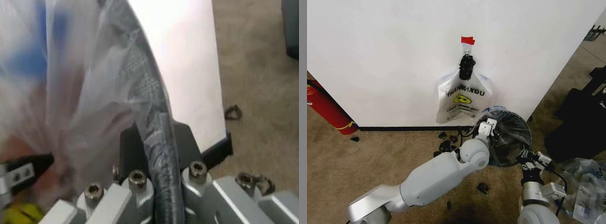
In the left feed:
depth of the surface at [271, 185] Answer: That's 54.9 cm.
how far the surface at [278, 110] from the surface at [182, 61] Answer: Straight line: 39.1 cm.
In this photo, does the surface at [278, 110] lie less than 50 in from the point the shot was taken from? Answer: yes
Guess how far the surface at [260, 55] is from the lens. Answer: The depth is 95.7 cm.
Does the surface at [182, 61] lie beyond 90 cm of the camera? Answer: no
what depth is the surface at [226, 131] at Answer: Estimated at 63.5 cm.
